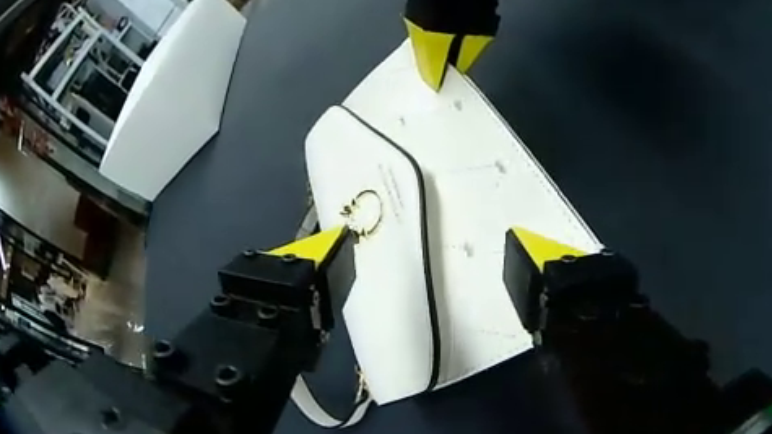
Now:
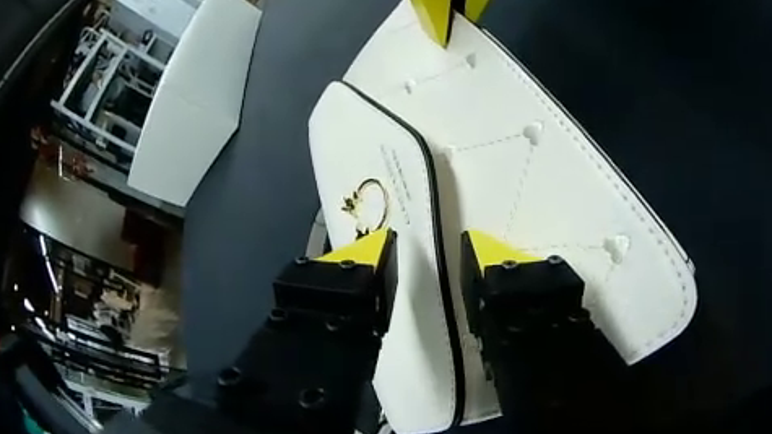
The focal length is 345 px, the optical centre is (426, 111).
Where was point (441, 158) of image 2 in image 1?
[429, 178]
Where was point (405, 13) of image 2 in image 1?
[405, 57]
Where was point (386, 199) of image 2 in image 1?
[381, 207]
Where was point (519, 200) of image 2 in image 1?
[491, 216]
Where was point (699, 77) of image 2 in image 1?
[642, 132]
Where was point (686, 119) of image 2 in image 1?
[627, 165]
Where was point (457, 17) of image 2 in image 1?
[450, 69]
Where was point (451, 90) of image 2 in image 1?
[441, 127]
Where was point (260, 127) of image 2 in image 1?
[241, 134]
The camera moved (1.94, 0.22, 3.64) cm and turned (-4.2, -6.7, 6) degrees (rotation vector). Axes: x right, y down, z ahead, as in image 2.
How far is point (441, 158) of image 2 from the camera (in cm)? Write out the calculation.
In image 1: (429, 178)
Lens distortion: small
Without the rotation = (429, 178) rotated by (4.2, 6.7, -6) degrees = (475, 150)
Parallax in x = 475 − 441 = 34 px
Pixels from centre = 475 − 426 = 49 px
Depth = (focal length × move right − pixels from centre × move ahead) ÷ parallax = (345 × 1.94 − 49 × 3.64) ÷ 34 = (669.3 − 178.36) ÷ 34 = 490.94 ÷ 34 = 14.4 cm
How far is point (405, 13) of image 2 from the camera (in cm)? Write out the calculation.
In image 1: (405, 57)
Lens distortion: small
Without the rotation = (405, 57) rotated by (4.2, 6.7, -6) degrees = (438, 31)
Parallax in x = 438 − 405 = 33 px
Pixels from centre = 438 − 426 = 12 px
Depth = (focal length × move right − pixels from centre × move ahead) ÷ parallax = (345 × 1.94 − 12 × 3.64) ÷ 33 = (669.3 − 43.68) ÷ 33 = 625.62 ÷ 33 = 19.0 cm
